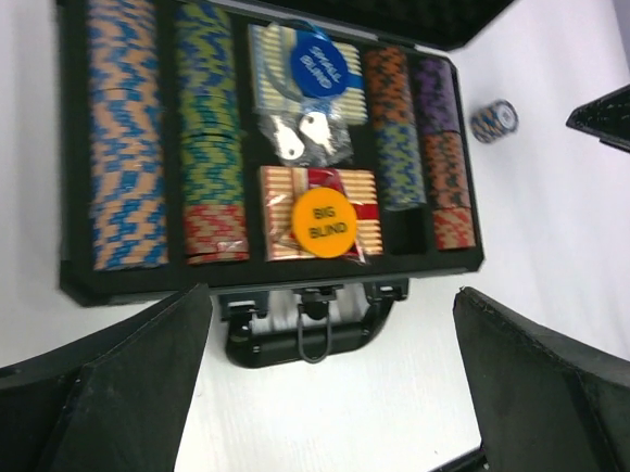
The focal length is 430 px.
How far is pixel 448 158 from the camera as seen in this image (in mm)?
364

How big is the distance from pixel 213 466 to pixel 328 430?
3.72 inches

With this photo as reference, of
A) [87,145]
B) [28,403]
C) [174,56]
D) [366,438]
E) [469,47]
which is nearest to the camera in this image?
[28,403]

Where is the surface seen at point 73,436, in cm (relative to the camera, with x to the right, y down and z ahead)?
(-4.2, 3.5, 7.3)

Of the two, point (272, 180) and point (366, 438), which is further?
point (366, 438)

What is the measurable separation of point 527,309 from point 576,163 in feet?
0.767

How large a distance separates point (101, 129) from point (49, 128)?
0.073m

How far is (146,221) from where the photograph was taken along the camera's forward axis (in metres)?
0.247

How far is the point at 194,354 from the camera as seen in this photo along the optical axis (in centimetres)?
13.4

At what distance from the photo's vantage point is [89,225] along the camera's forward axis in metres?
0.246

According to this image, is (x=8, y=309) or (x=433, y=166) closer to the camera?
(x=8, y=309)

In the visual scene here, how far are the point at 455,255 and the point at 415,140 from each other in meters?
0.106

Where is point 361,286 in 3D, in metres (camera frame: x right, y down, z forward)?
(0.041, 0.045, 0.374)

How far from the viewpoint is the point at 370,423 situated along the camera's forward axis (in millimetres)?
361

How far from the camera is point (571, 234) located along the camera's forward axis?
0.533 metres

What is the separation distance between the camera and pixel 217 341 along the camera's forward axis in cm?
31.6

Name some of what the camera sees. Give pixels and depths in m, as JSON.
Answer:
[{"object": "handle", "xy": [305, 332], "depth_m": 0.327}, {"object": "blue button", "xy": [319, 61], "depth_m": 0.311}]

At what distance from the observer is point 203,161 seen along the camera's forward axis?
0.880 feet
